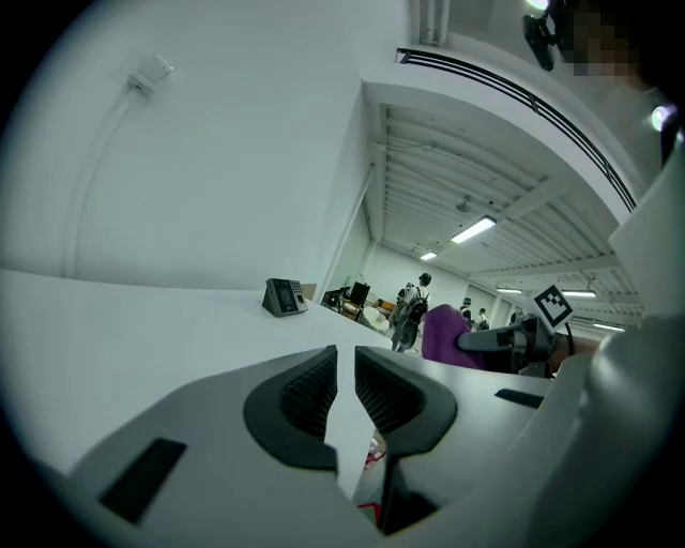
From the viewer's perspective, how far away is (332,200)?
139.0 centimetres

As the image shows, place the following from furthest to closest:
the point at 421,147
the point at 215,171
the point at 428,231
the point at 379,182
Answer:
the point at 428,231 → the point at 379,182 → the point at 421,147 → the point at 215,171

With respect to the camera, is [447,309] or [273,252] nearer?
[447,309]

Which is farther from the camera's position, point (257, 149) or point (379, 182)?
point (379, 182)

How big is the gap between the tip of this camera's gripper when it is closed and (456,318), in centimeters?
20.7

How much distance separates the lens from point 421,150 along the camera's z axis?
1.622m

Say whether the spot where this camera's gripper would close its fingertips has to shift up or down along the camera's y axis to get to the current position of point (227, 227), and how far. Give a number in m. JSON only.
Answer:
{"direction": "up", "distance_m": 0.236}

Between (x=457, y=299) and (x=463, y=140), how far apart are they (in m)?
4.550

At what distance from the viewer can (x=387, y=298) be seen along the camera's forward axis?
15.489ft

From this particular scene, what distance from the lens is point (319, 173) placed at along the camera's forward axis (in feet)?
3.343

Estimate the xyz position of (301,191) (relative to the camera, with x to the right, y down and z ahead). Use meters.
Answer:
(-0.260, -0.505, 0.924)

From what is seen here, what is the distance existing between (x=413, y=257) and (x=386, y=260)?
32.44 inches

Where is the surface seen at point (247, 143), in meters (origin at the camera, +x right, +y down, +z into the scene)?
(-0.369, -0.498, 0.473)

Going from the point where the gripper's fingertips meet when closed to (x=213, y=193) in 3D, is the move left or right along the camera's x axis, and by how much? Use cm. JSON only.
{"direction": "left", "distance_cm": 47.0}

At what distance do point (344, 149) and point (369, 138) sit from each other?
2.295ft

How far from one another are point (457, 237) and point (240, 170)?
3.424m

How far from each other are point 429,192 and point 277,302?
9.440 feet

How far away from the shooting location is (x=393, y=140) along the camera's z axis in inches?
65.43

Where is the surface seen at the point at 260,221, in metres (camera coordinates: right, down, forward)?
(-0.407, -0.253, 0.726)

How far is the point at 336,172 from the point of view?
1.239m

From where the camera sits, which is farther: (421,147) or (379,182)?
(379,182)

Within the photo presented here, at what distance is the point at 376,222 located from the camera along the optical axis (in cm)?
407.0

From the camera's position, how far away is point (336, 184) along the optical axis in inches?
52.35

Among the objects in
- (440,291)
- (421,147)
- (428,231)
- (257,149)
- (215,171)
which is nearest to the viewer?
(215,171)

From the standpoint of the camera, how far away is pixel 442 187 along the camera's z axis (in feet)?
6.884

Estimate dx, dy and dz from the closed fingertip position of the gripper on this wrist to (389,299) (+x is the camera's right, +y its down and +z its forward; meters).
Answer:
(1.369, 0.757, 4.606)

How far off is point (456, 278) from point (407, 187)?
3.446 meters
